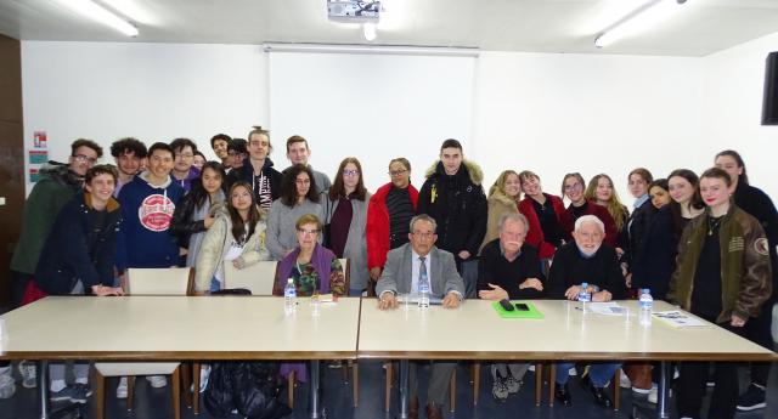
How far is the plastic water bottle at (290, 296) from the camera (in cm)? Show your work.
Endpoints: (289, 277), (290, 315)
Real size ≈ 21.3 cm
Apparent size = √((290 − 289)² + (315 − 277)²) = 38 px
Focal length ≈ 490 px
Distance from the camera = focal length × real size / apparent size = 490 × 21.3 / 38 = 274.7 cm
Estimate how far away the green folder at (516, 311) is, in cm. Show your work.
Endpoints: (494, 309), (540, 311)
Real size ≈ 25.7 cm
Apparent size = √((540 − 494)² + (311 − 309)²) = 46 px
Distance from the camera = focal length × real size / apparent size = 490 × 25.7 / 46 = 273.8 cm
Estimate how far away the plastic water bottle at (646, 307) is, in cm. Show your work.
Endpoints: (646, 288), (646, 326)
Real size ≈ 21.0 cm
Apparent size = 326 − 288 = 38 px
Distance from the camera = focal length × real size / apparent size = 490 × 21.0 / 38 = 270.8 cm
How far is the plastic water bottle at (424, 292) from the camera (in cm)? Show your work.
Endpoints: (424, 277), (424, 307)
Real size ≈ 17.4 cm
Apparent size = 307 − 277 = 30 px
Distance from the camera = focal length × real size / apparent size = 490 × 17.4 / 30 = 284.2 cm
